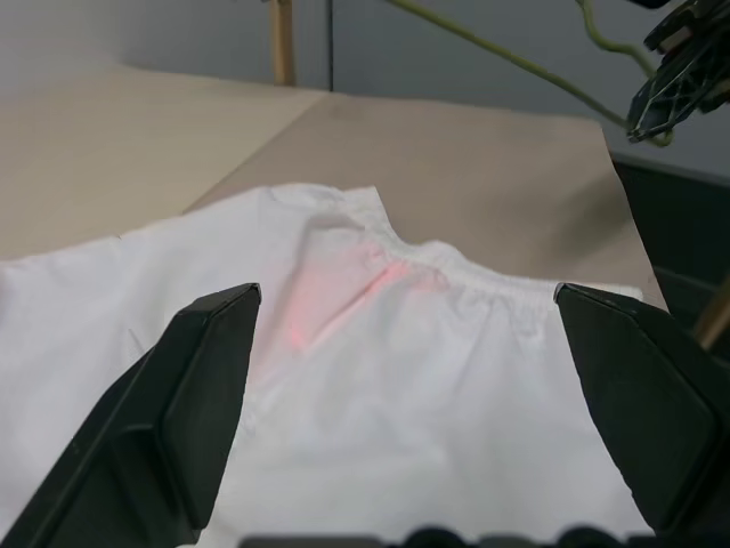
Would you say the surface at (x=719, y=476) or the surface at (x=560, y=203) is farther from the camera? Answer in JSON. -> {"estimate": "surface at (x=560, y=203)"}
Kindly provide the distance between the surface at (x=560, y=203) and the surface at (x=719, y=476). Measure in centimeters. Answer in JSON. -> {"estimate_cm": 36.1}
What is the depth separation between the surface at (x=148, y=459) and the surface at (x=470, y=504), the farther of the two (centimeters)? Answer in JSON. -> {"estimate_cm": 11.8}
